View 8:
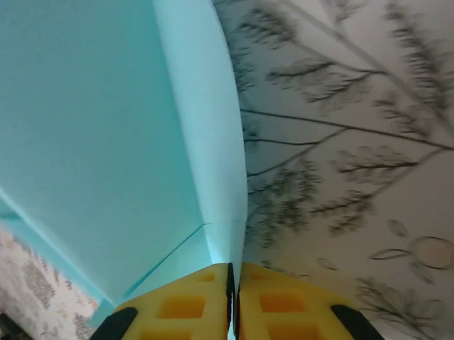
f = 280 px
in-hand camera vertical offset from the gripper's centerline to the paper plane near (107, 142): up 45 millimeters
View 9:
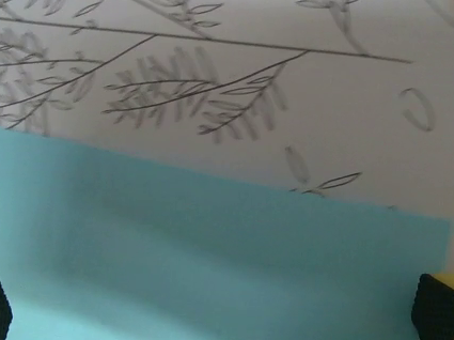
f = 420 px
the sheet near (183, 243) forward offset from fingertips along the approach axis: 17 millimeters
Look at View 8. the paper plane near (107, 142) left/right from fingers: left 37 millimeters
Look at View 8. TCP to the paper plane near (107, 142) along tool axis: 9 millimeters
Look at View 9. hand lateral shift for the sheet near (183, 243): left 7 millimeters
